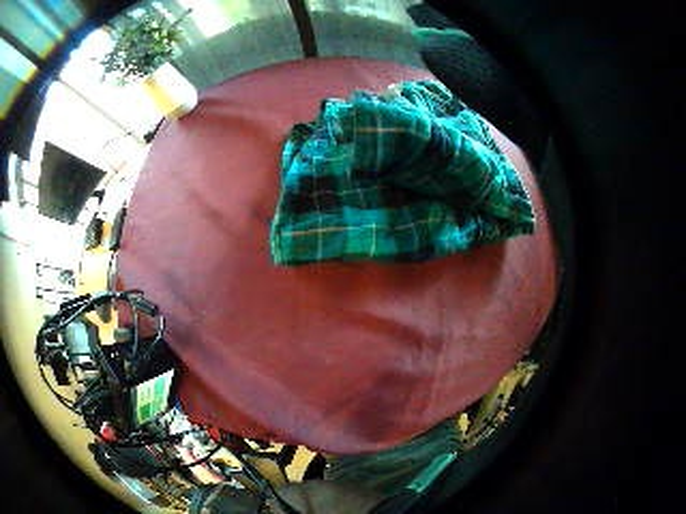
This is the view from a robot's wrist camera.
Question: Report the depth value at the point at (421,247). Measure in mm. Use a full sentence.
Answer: The z-distance from the camera to the point at (421,247) is 115 millimeters.

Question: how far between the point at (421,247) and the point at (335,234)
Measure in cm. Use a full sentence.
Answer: The Euclidean distance from the point at (421,247) to the point at (335,234) measures 7.4 centimeters.

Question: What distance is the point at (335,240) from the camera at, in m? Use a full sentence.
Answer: The camera is separated from the point at (335,240) by 0.125 meters.

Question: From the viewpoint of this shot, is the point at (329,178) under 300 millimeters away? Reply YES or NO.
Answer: YES

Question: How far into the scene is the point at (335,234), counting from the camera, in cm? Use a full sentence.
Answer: The point at (335,234) is at a depth of 12.5 centimeters.

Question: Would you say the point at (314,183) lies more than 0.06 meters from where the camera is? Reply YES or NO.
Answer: YES

